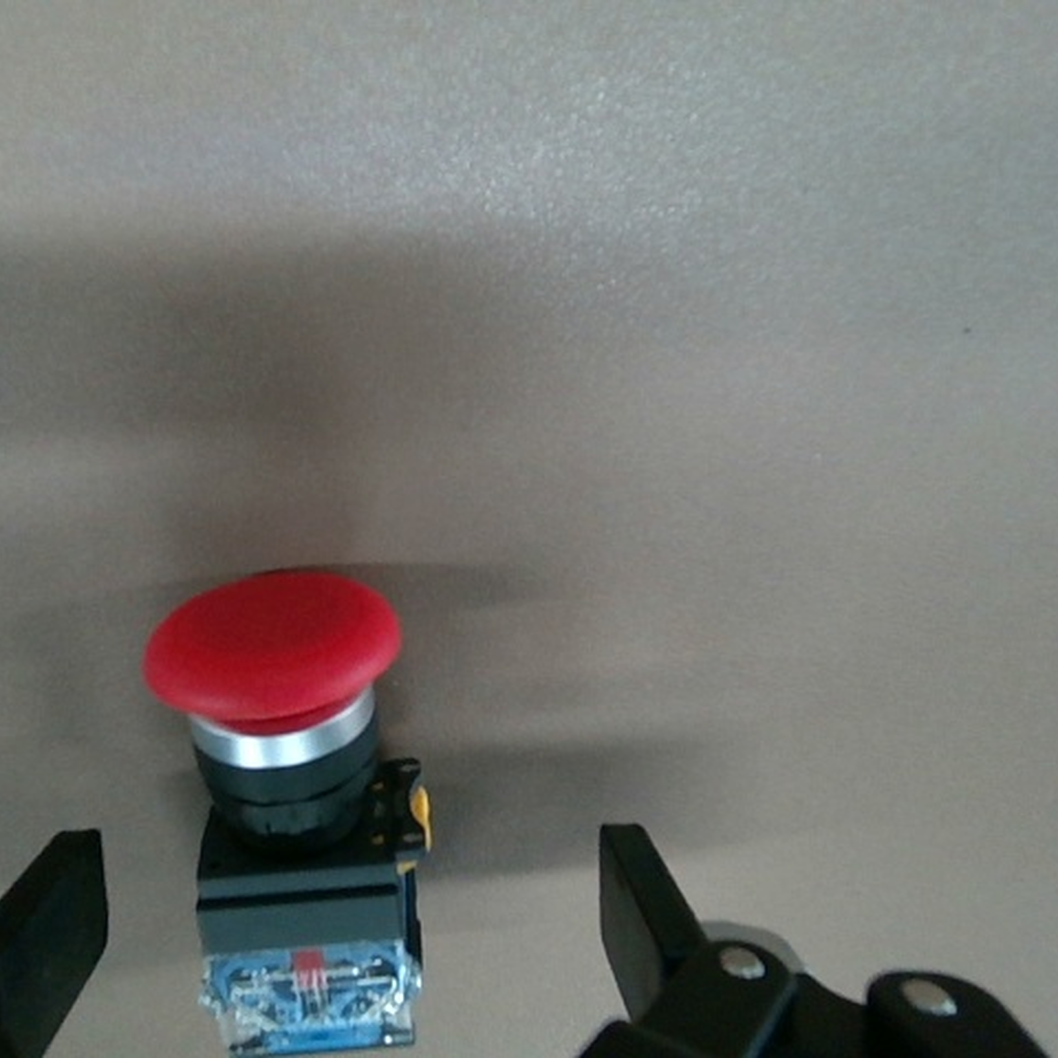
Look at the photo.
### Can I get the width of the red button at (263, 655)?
Maybe 1.6 in.

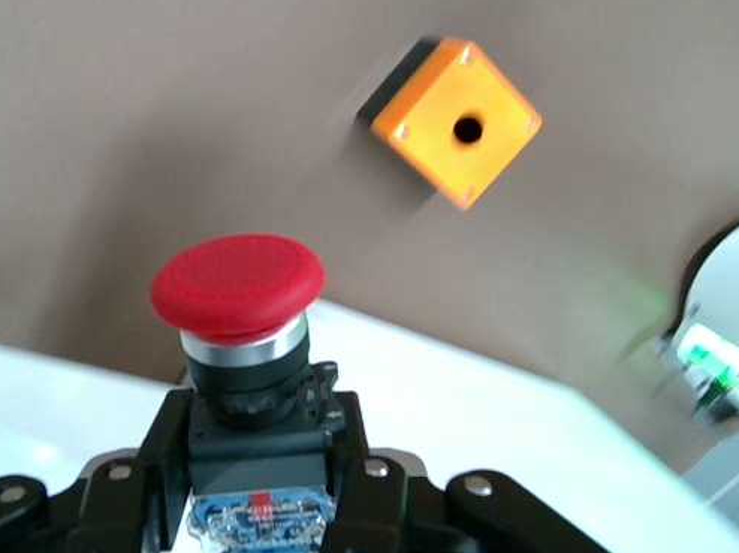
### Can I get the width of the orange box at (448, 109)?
Maybe 3.9 in.

